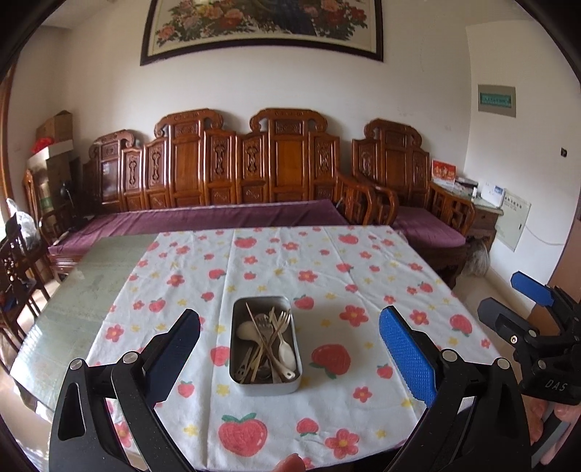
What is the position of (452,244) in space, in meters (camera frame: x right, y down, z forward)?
(0.968, -0.016, 1.078)

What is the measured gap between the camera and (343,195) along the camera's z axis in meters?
1.367

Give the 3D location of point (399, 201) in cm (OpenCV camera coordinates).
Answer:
(84.5, -35.0, 154.7)

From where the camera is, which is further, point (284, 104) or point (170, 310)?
point (284, 104)

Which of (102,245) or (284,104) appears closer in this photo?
(102,245)

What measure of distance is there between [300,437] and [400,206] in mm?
1613

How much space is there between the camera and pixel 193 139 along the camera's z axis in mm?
1289

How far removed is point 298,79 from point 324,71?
0.639 feet

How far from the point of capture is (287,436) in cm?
26.2

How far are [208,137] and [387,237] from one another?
1.258 m

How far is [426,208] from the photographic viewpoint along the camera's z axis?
1550 millimetres

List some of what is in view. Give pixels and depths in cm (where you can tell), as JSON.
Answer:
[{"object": "rectangular metal tin", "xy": [266, 384]}, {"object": "strawberry-print tablecloth", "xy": [327, 283], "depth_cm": 60.6}]

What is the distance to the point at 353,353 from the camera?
1.354ft

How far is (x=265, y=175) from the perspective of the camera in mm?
1423

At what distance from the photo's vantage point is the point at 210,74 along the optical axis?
112.0 centimetres

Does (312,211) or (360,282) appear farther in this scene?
(312,211)

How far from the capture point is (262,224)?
3.866 ft

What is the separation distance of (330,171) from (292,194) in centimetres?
30.9
